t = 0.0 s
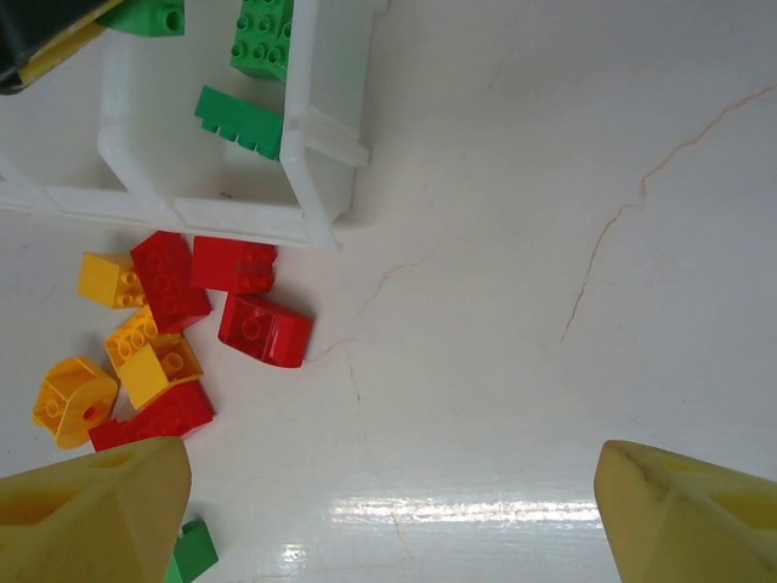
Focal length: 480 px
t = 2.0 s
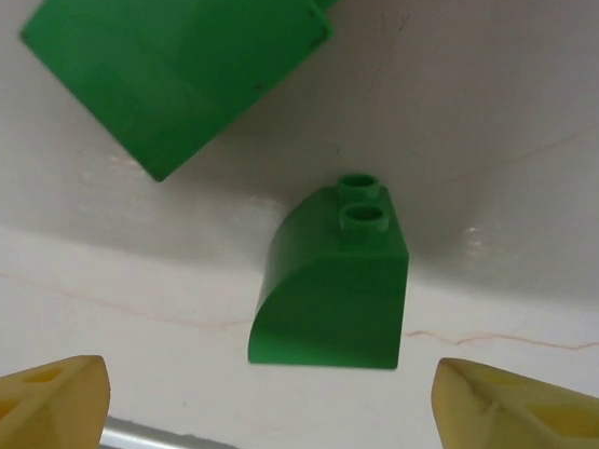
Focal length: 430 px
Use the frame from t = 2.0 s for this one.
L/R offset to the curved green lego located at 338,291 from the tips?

right: 0.5 inches

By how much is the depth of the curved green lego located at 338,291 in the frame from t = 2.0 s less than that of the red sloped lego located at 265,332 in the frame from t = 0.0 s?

8.3 inches

